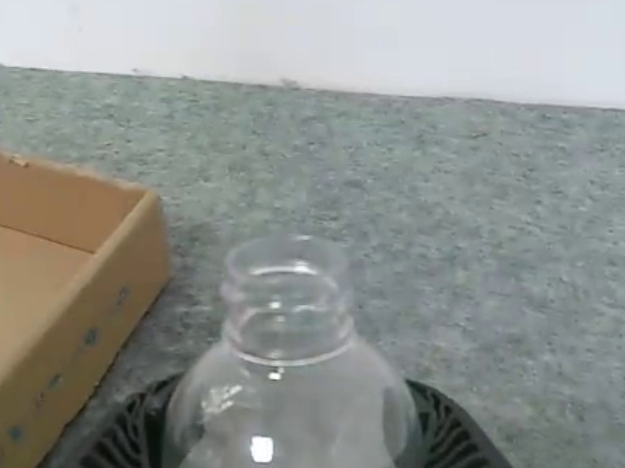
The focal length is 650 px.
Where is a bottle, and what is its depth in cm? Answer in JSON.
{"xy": [294, 436], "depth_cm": 10.9}
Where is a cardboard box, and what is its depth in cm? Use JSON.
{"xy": [3, 273], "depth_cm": 30.3}
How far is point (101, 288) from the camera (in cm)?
24.3
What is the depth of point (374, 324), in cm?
29.2
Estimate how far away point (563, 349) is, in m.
0.288
